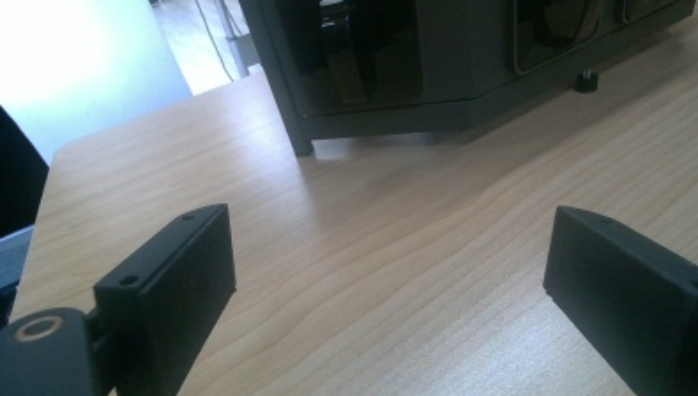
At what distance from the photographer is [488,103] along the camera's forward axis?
225 millimetres

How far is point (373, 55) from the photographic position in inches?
8.32

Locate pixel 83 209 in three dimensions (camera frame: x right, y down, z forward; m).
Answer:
(-0.198, 0.009, 0.288)

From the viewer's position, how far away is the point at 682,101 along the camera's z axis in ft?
0.76

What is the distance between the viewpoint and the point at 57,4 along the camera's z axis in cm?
139.8

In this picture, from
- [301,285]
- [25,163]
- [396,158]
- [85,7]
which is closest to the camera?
[301,285]

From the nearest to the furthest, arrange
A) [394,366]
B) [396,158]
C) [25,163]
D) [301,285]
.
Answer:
1. [394,366]
2. [301,285]
3. [396,158]
4. [25,163]

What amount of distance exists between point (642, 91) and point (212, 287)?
29.7 centimetres

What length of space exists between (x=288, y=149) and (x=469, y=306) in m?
0.19

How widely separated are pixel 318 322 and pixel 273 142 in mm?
190

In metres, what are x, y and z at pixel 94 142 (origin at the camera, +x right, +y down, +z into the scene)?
(-0.274, -0.060, 0.416)

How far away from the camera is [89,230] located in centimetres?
26.0

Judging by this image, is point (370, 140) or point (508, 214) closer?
point (508, 214)

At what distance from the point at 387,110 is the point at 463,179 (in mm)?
63

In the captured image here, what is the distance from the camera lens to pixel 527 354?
0.416ft

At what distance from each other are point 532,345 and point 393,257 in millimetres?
68

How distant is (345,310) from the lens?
0.16 m

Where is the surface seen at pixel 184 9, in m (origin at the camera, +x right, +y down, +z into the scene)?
(-1.281, -1.470, 3.013)

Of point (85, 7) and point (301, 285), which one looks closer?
point (301, 285)

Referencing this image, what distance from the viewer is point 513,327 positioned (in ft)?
0.45

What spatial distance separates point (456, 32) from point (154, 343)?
19.6cm

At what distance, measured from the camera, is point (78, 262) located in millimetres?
231

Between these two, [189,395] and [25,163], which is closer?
[189,395]
